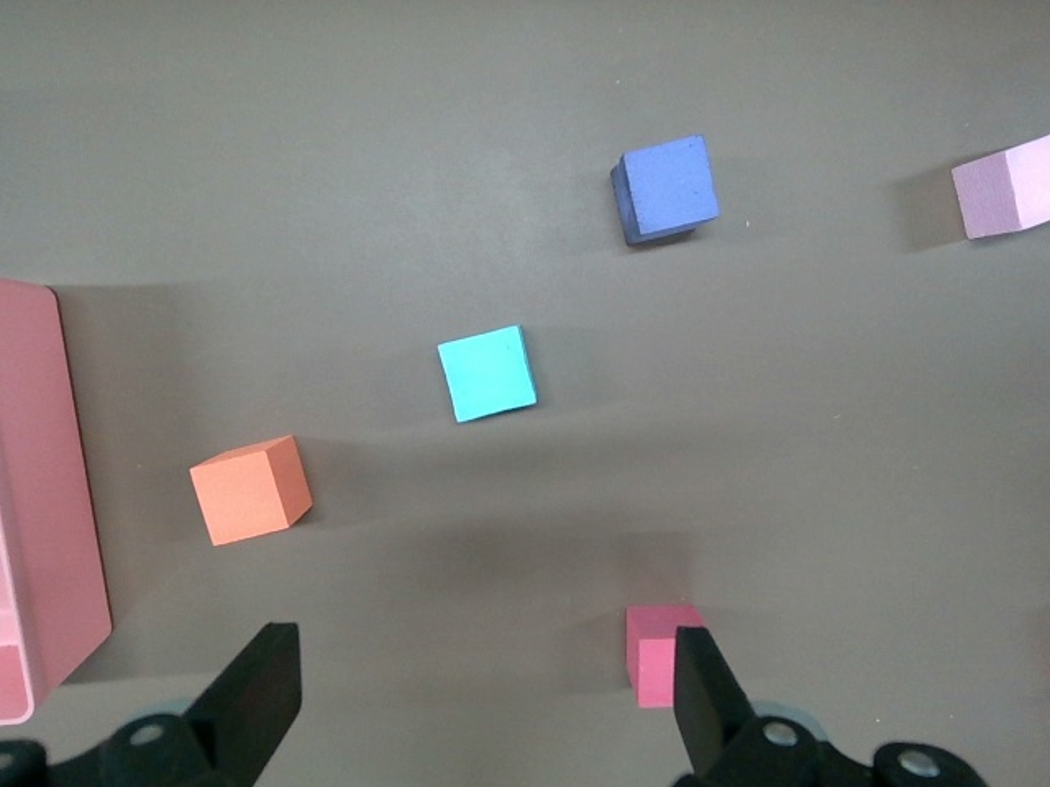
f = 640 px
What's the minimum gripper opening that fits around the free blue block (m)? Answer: 0.061
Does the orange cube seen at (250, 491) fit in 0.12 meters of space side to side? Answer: yes
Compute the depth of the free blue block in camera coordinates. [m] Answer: 0.466
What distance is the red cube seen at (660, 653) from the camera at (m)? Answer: 0.500
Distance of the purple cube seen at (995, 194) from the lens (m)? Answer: 0.474
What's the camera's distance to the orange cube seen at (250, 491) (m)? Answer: 0.471
